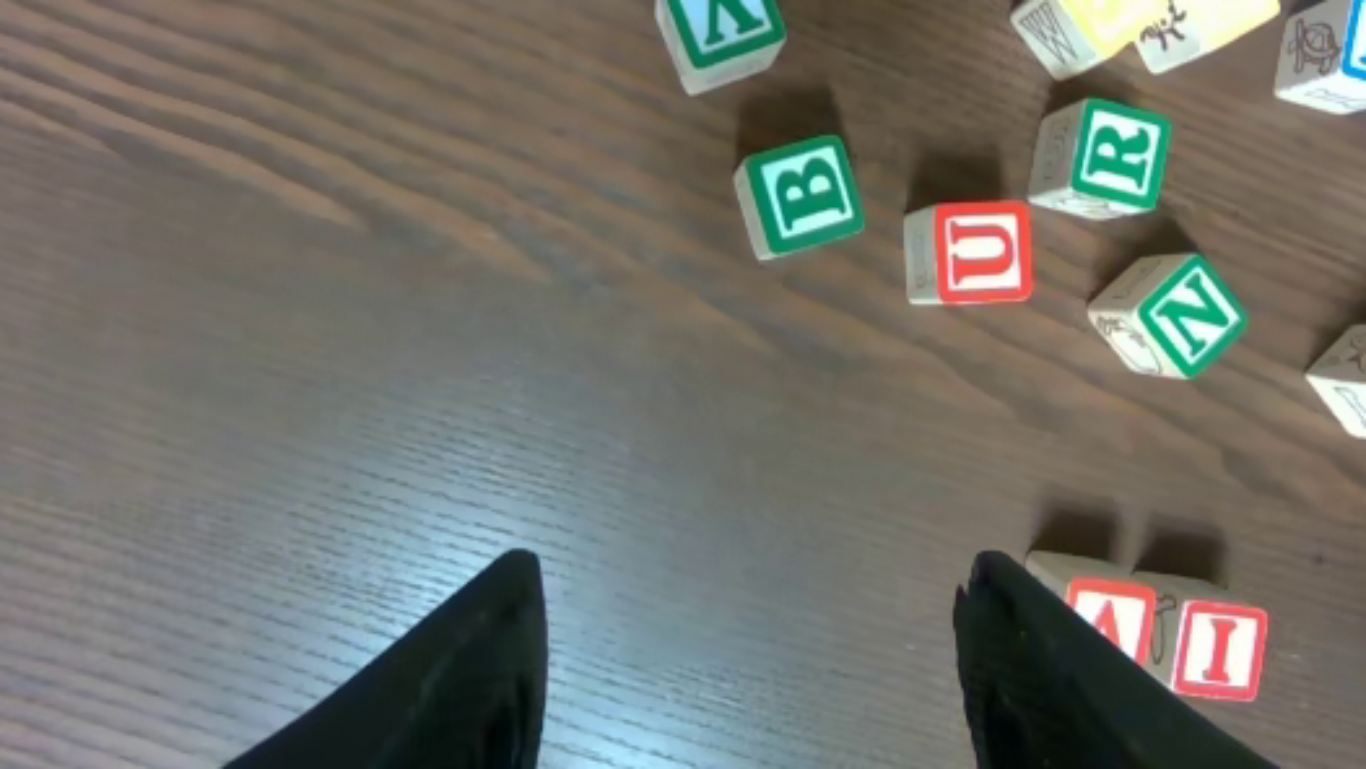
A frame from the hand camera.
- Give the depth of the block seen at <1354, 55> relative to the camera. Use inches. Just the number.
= 10.7
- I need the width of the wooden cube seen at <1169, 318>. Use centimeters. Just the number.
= 4.0
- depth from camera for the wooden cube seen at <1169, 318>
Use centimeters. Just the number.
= 26.2
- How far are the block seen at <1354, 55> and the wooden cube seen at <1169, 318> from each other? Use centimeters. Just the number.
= 10.8
